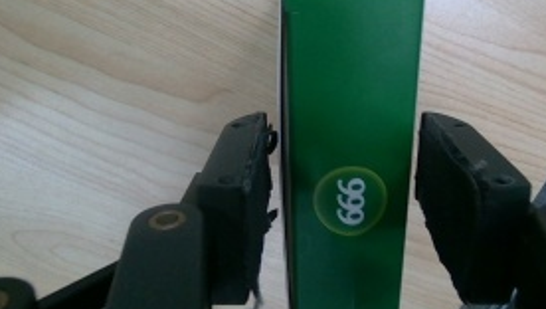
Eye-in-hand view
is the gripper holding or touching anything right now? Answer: the green box is between its two black fingers, and it looks like they're holding it or just about to.
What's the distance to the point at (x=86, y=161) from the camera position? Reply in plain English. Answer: Approximately 0.244 metres.
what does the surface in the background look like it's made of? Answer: light wood or wood laminate
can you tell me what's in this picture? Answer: a green box with a round logo with numbers on it sits between two black gripper fingers, above a pale wood-grain surface.
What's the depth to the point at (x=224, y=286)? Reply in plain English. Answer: About 0.080 metres from the camera.
